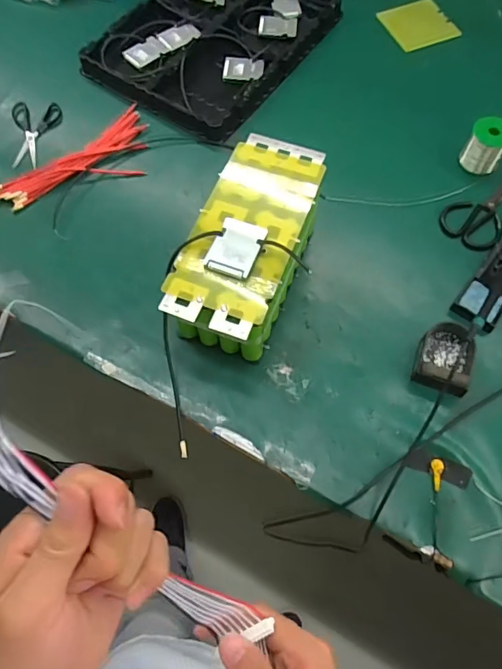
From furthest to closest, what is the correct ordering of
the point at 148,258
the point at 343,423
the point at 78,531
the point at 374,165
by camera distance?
1. the point at 374,165
2. the point at 148,258
3. the point at 343,423
4. the point at 78,531

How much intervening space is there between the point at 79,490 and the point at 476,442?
0.588 m

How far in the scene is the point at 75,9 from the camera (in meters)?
1.021

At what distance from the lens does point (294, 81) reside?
37.77 inches

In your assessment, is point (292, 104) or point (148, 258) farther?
point (292, 104)

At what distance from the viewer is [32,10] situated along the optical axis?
3.325 ft

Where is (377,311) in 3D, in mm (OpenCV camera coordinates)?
(200, -37, 740)

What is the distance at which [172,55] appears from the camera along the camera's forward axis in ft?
3.143

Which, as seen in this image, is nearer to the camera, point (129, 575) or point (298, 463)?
point (129, 575)

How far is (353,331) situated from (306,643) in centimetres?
49.1

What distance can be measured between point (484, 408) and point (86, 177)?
0.764 meters

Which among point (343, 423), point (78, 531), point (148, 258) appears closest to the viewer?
point (78, 531)

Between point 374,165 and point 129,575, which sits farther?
point 374,165

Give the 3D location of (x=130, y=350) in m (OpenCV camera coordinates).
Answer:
(-0.182, 0.024, 0.703)

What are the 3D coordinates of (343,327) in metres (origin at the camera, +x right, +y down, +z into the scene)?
(0.144, -0.010, 0.726)

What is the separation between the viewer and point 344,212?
2.623 ft

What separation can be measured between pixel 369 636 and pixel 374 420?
2.658 feet

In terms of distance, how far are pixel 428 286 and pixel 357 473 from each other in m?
0.328

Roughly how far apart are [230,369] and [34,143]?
1.890 ft

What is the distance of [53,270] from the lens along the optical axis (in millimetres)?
751

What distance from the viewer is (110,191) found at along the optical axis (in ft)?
2.744

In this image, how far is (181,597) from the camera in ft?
0.931

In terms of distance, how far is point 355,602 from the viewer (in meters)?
1.178
